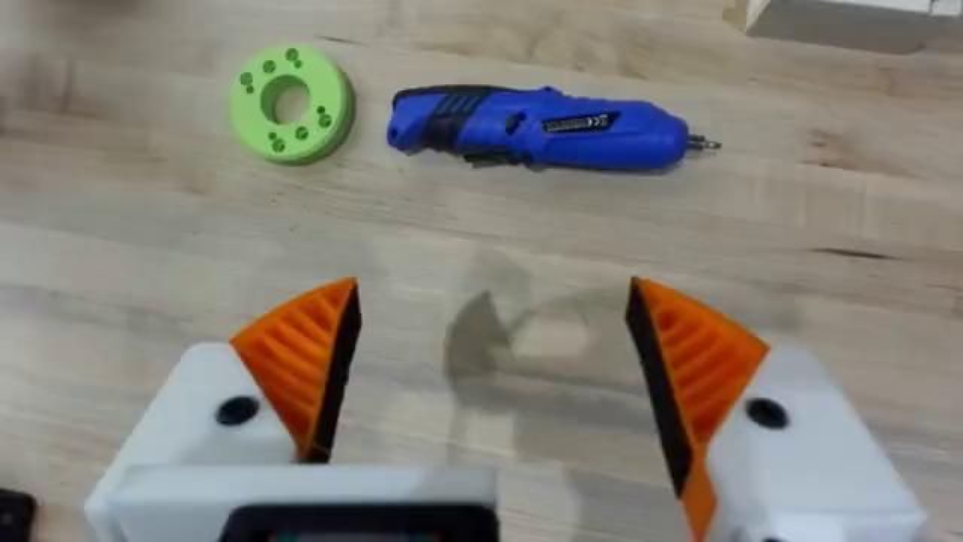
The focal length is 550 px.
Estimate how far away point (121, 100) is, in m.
0.44
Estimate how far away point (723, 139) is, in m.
0.39
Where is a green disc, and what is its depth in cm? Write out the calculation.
Pixel: (295, 142)
Edge pixels: (230, 104), (352, 104)
Span in pixels = 352 - 230 = 122 px
True span ≈ 9.0 cm
Distance = focal length × true span / span in pixels = 550 × 9.0 / 122 = 40.6 cm
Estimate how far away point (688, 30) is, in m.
0.40
